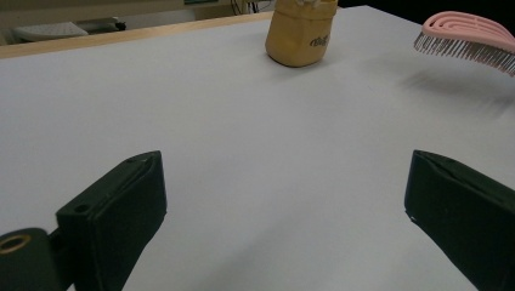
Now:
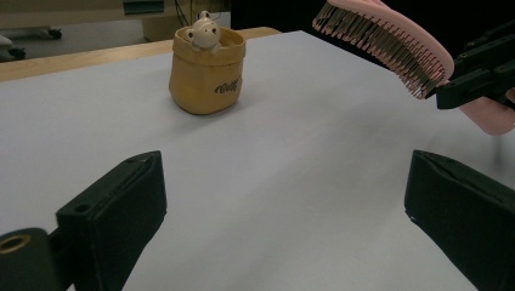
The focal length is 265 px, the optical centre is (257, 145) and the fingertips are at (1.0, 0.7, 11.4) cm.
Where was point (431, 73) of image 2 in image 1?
out of view
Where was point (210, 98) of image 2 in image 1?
[306, 51]
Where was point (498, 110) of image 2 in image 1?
out of view
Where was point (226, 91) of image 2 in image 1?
[319, 45]
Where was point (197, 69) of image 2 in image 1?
[298, 22]
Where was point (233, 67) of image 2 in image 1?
[327, 22]
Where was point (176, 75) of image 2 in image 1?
[275, 31]
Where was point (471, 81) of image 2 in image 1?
out of view
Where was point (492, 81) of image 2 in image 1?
out of view
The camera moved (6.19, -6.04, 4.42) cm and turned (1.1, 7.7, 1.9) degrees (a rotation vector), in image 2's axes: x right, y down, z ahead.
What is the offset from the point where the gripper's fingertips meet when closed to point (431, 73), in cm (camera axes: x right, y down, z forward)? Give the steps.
In image 1: out of view, so can't triangulate
Estimated depth ≈ 21.3 cm
Right of the camera ≈ 14.2 cm
Down from the camera ≈ -5.9 cm
From the fingertips = (right, down, depth) − fingertips = (14.2, -5.9, 21.3) − (1.0, 0.7, 11.4) = (13.2, -6.6, 9.9) cm
Is that point where the fingertips would close? no
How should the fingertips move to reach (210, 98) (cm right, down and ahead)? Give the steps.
In image 1: (306, 51)
Lens distortion: small
With the camera's turn undone = (306, 51) rotated by (-1.1, -7.7, -1.9) degrees = (267, 57)
Parallax in x = 267 − 210 = 57 px
Pixels from centre = 267 − 257 = 10 px
Depth = (focal length × move right − pixels from centre × move ahead) / parallax = (265 × 6.19 − 10 × 4.42) / 57 = (1640.35 − 44.2) / 57 = 1596.15 / 57 = 28.0 cm
Right of the camera = (x − centre x) × depth / focal length = (210 − 257) × 28.0 / 265 = -5.0 cm
Down from the camera = (y − centre y) × depth / focal length = (98 − 145) × 28.0 / 265 = -5.0 cm
From the fingertips = (right, down, depth) − fingertips = (-5.0, -5.0, 28.0) − (1.0, 0.7, 11.4) = (-6.0, -5.7, 16.6) cm
Is that point where the fingertips would close? no
